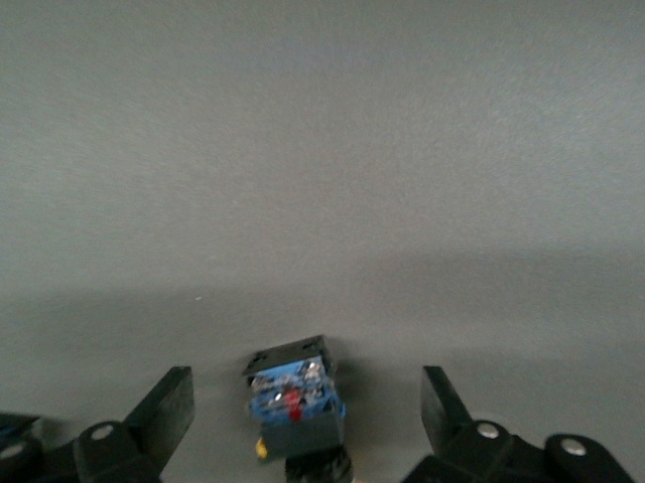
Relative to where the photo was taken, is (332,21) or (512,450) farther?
(332,21)

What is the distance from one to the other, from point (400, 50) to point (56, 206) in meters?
0.17

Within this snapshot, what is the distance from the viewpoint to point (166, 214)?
0.589ft

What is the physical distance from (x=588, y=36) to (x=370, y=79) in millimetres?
98

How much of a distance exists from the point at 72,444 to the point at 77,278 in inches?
3.85

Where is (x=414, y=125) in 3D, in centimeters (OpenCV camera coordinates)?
(4.0, -5.3, 17.5)

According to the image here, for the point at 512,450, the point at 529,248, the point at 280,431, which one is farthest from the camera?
the point at 529,248

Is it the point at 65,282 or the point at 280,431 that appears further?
the point at 65,282

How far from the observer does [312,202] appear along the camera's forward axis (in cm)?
17.8

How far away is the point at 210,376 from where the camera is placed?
18.6cm

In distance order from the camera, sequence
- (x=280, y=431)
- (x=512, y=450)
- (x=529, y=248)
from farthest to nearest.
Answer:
(x=529, y=248) > (x=280, y=431) > (x=512, y=450)

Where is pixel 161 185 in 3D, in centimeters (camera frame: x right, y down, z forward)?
(-7.5, -2.6, 17.9)

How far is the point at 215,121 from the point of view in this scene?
176 millimetres

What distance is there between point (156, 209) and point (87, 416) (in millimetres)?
107

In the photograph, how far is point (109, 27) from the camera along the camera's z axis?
17.4cm

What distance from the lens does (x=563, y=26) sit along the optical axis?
0.560ft

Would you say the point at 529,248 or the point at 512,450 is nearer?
the point at 512,450

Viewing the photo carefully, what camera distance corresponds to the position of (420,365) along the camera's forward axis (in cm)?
18.4

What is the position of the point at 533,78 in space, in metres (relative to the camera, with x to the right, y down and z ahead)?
(0.093, -0.073, 0.172)

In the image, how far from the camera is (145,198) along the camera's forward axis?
17.9 cm

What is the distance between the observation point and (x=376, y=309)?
182 millimetres

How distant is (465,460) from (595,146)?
154mm

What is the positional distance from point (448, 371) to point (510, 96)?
0.13 meters
